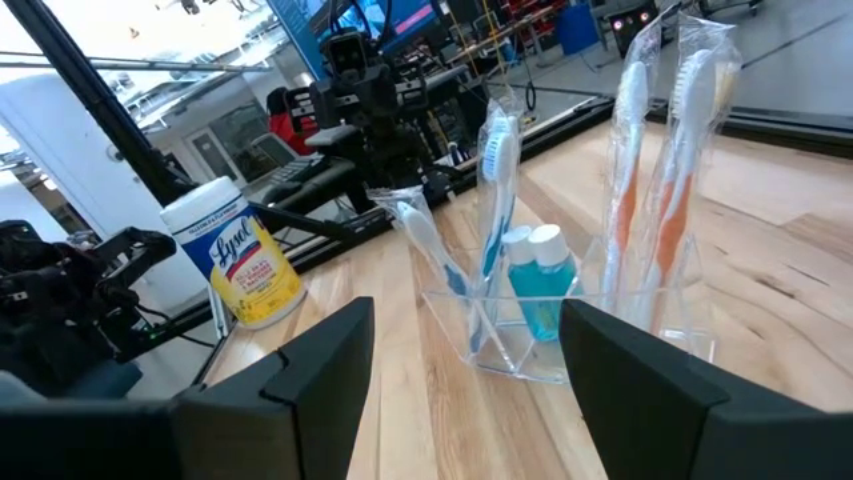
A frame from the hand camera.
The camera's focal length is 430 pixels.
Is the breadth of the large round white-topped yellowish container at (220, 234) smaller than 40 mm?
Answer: no
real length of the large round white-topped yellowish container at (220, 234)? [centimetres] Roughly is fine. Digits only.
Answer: 21
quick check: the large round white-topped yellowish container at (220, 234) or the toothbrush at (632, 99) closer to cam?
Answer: toothbrush
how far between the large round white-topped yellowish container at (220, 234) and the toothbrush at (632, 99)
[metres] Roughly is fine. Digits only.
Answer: 0.52
